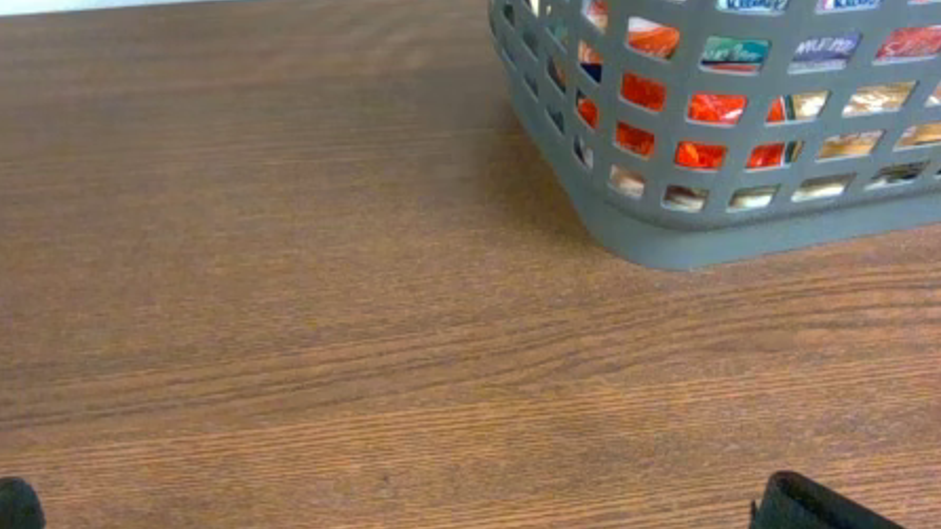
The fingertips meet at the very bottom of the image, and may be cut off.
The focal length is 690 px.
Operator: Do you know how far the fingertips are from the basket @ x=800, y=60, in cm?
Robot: roughly 23.8 centimeters
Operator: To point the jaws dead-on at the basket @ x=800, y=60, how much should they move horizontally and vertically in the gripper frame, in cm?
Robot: 14.1 centimeters right, 3.2 centimeters up
